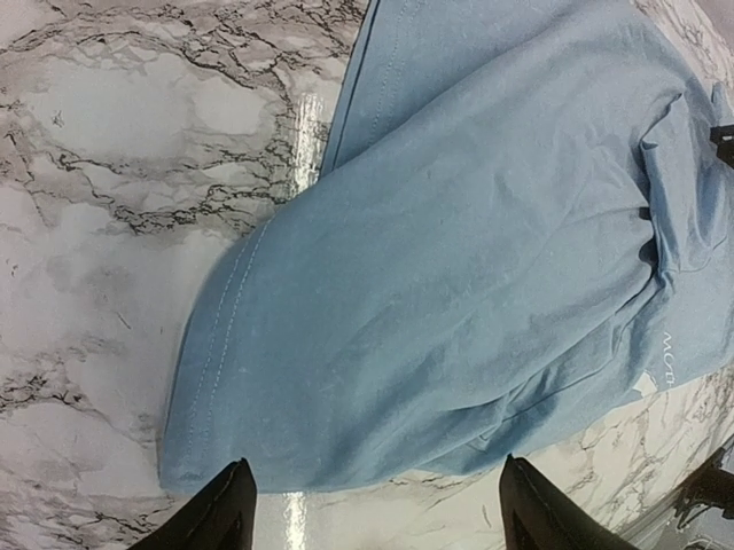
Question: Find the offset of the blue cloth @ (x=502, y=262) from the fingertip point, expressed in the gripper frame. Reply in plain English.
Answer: 2.7 inches to the right, 0.5 inches up and 5.0 inches forward in the gripper frame.

